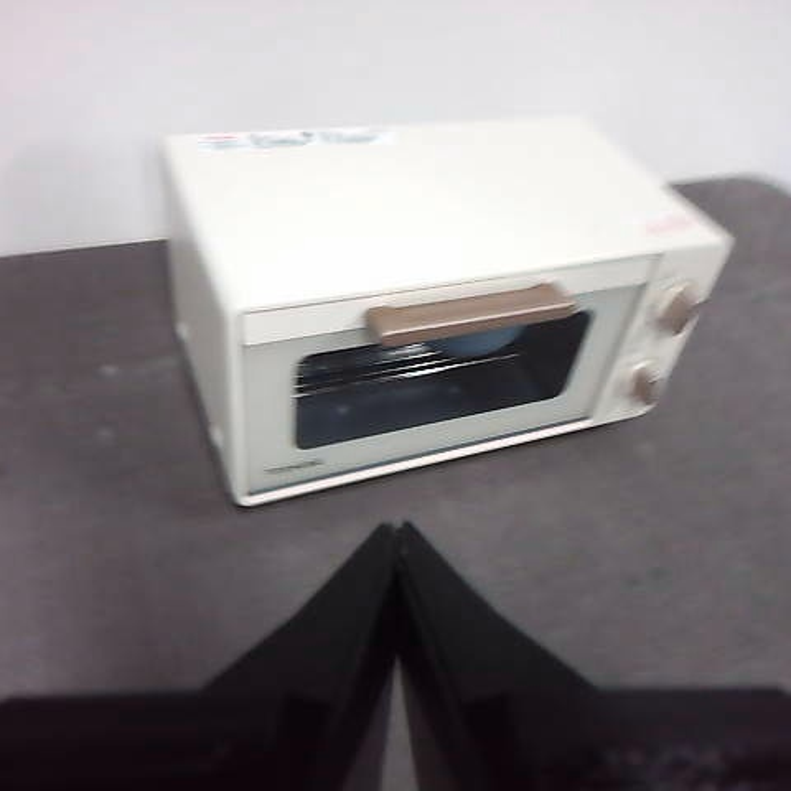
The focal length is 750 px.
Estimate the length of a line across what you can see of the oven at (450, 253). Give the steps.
Real size: about 26.0 cm
Edges: (439, 123), (469, 455)
Size in the image = sqrt((469 - 439)^2 + (455 - 123)^2) = 333 px
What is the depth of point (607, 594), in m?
0.543
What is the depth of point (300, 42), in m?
0.687
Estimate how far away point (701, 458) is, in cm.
65.5
